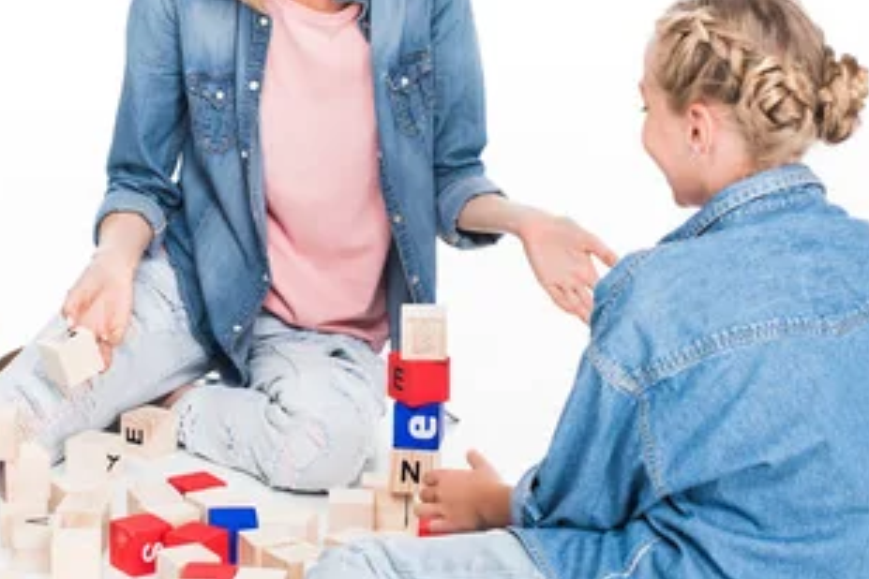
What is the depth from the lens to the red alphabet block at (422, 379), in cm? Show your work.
Opposite edges: (387, 379), (450, 379)
Physical span parallel to the image plane ~ 8.9 cm
Span in pixels = 450 - 387 = 63 px
Focal length ~ 2010 px
Depth = focal length * physical span / span in pixels = 2010 * 8.9 / 63 = 284.0 cm
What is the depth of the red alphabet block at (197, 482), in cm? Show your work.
Opposite edges: (173, 488), (223, 477)
Physical span parallel to the image plane ~ 7.4 cm
Span in pixels = sqrt((223 - 173)**2 + (488 - 477)**2) = 51 px
Depth = focal length * physical span / span in pixels = 2010 * 7.4 / 51 = 291.6 cm
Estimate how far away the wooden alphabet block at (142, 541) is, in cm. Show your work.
Opposite edges: (137, 513), (137, 578)
Physical span parallel to the image plane ~ 8.5 cm
Span in pixels = 578 - 513 = 65 px
Depth = focal length * physical span / span in pixels = 2010 * 8.5 / 65 = 262.8 cm
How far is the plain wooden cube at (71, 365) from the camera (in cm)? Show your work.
Opposite edges: (62, 330), (83, 387)
Physical span parallel to the image plane ~ 8.6 cm
Span in pixels = sqrt((83 - 62)**2 + (387 - 330)**2) = 61 px
Depth = focal length * physical span / span in pixels = 2010 * 8.6 / 61 = 283.4 cm
